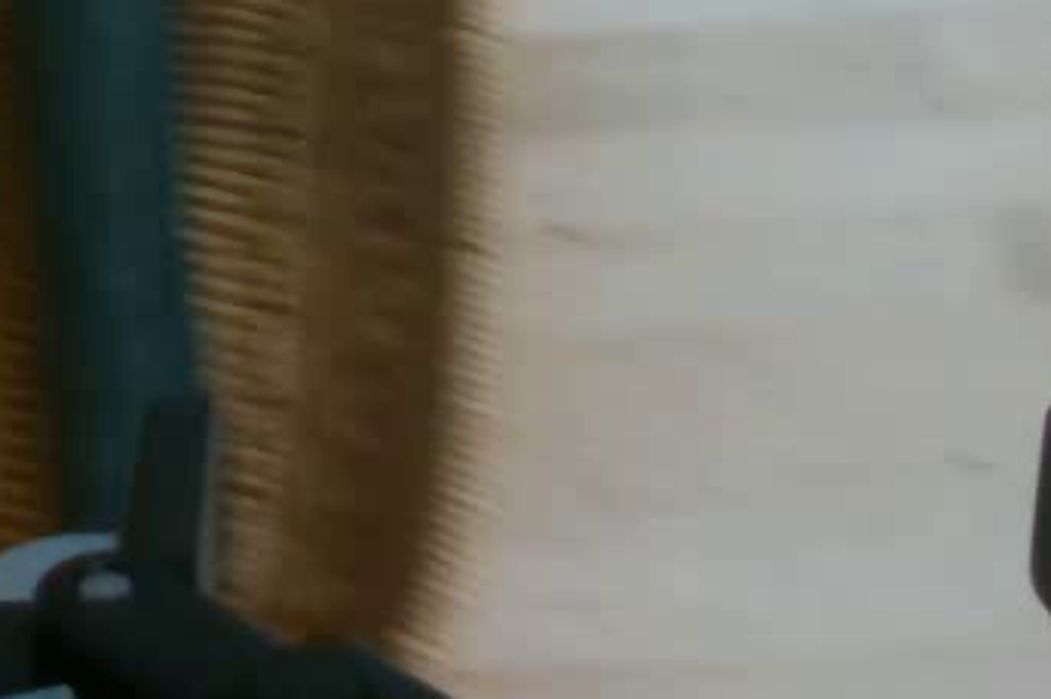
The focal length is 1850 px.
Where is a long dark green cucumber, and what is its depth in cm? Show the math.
Location: (117, 335)
Edges: (19, 69), (168, 58)
Size in the image = sqrt((168 - 19)^2 + (69 - 58)^2) = 149 px
Real size ≈ 3.3 cm
Depth = focal length * real size / size in the image = 1850 * 3.3 / 149 = 41.0 cm
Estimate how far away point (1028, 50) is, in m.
0.43
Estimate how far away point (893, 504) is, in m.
0.40
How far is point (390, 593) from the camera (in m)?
0.37
